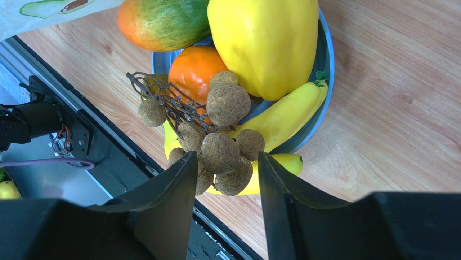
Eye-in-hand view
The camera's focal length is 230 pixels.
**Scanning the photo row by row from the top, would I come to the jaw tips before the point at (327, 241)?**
Yes.

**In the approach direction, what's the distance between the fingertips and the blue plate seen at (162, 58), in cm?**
Only counting the approach direction, the blue plate seen at (162, 58) is forward of the fingertip plane by 15.8 cm.

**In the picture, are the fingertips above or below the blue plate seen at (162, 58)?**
In the picture, the fingertips are below the blue plate seen at (162, 58).

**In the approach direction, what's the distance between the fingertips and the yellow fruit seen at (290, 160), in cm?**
Only counting the approach direction, the yellow fruit seen at (290, 160) is forward of the fingertip plane by 2.5 cm.

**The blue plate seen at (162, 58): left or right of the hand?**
For alignment with the blue plate seen at (162, 58), the direction of travel is left.

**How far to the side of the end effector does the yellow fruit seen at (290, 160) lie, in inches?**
Relative to the jaws, the side-to-side position of the yellow fruit seen at (290, 160) is 2.2 in to the right.

